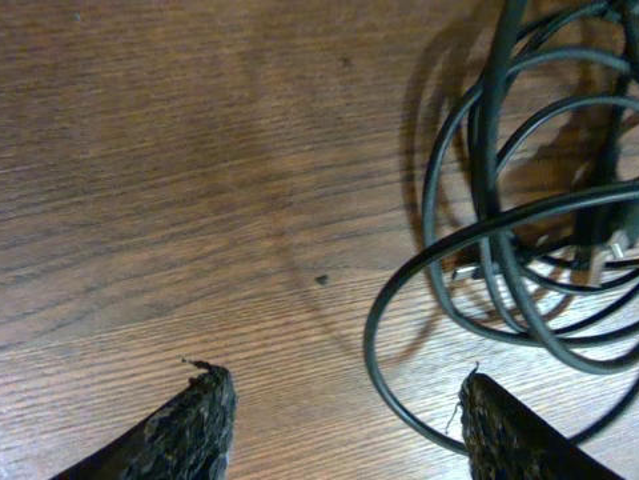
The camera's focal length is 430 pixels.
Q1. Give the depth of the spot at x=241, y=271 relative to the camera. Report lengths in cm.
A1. Its depth is about 13 cm.

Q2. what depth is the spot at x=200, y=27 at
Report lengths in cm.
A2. Around 12 cm.

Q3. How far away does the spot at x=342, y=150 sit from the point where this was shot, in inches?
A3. That's 5 in.

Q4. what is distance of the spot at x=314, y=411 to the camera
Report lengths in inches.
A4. Depth: 6 in.

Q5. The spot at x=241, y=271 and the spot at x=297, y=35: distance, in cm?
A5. approx 7 cm

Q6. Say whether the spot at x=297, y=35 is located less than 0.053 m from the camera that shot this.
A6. nope

